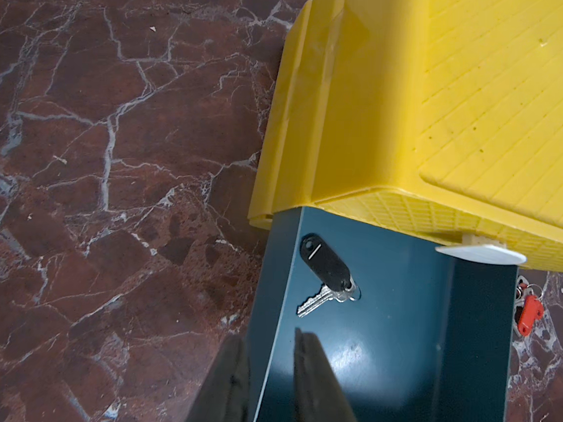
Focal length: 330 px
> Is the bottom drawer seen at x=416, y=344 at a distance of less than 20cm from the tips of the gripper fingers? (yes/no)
No
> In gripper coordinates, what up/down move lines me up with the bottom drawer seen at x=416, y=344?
17.0cm down
